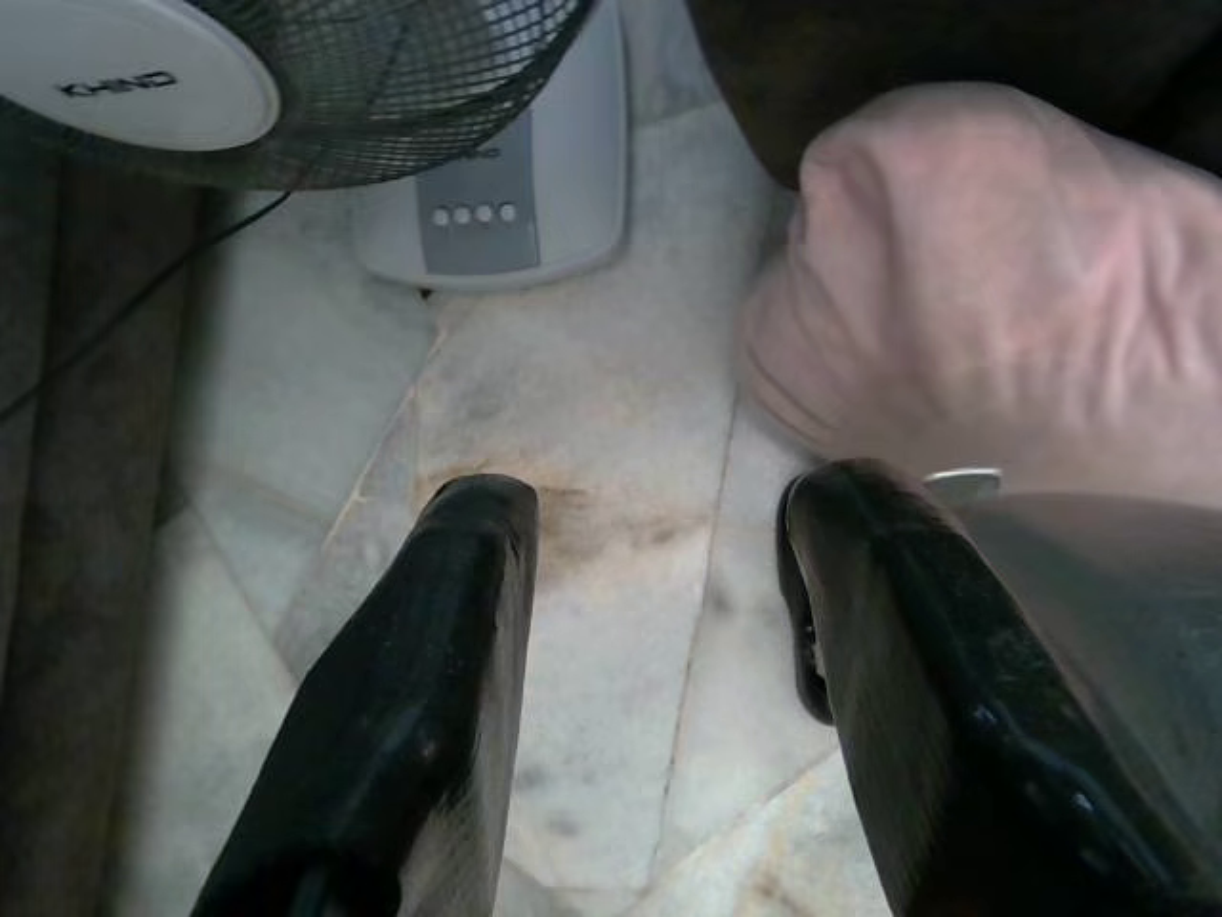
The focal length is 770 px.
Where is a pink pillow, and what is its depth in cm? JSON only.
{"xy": [990, 291], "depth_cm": 28.7}
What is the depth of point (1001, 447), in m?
0.343
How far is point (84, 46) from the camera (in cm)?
23.4
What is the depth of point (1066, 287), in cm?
28.5
